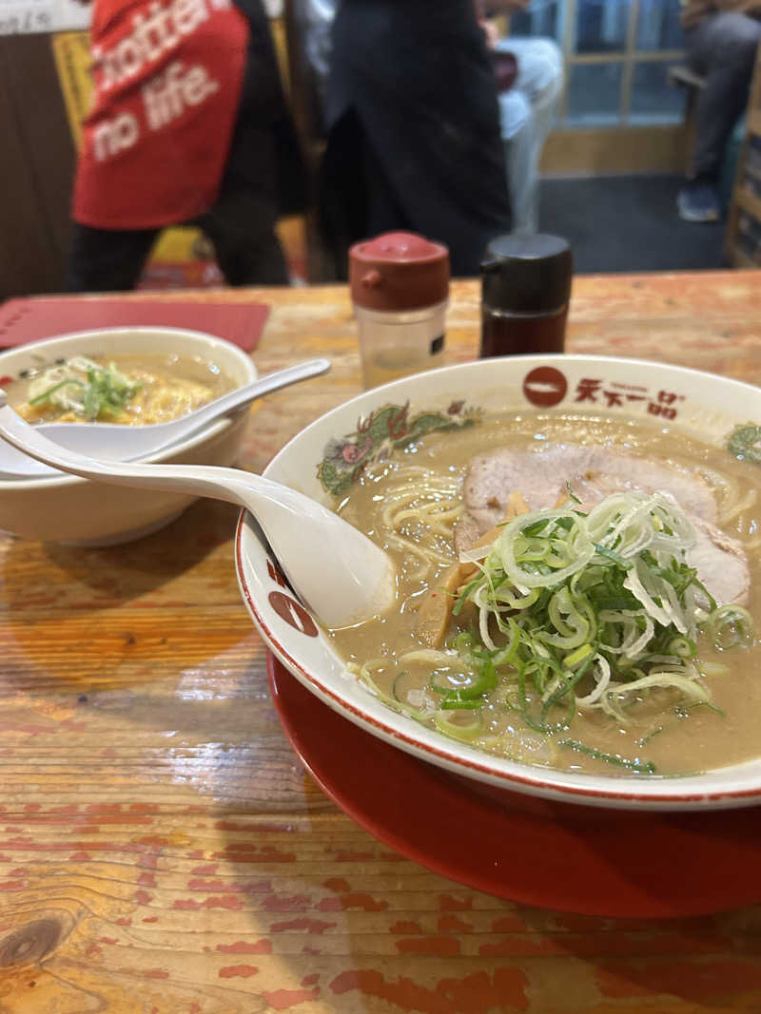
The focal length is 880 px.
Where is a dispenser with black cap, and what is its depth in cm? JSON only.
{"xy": [525, 294], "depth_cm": 51.7}
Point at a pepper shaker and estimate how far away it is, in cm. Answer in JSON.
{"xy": [400, 303], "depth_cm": 53.0}
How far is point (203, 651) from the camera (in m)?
0.429
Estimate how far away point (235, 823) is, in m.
0.359
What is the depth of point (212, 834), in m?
0.357
